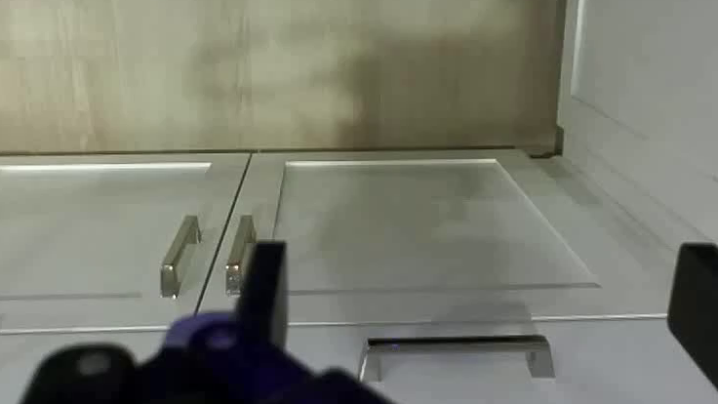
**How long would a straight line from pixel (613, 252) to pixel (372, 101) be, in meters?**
0.53 metres

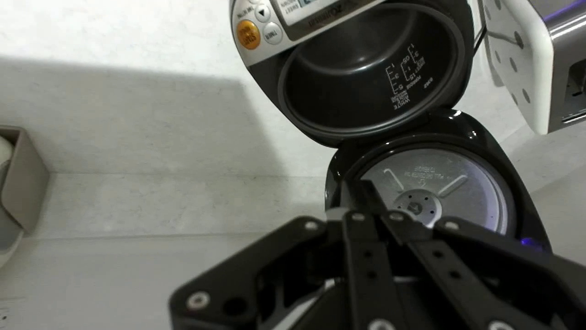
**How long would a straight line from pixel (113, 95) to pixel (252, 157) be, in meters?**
0.33 metres

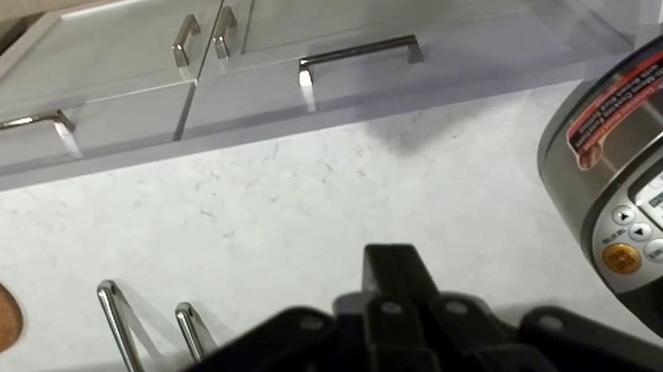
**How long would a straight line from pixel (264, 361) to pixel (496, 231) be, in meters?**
0.57 metres

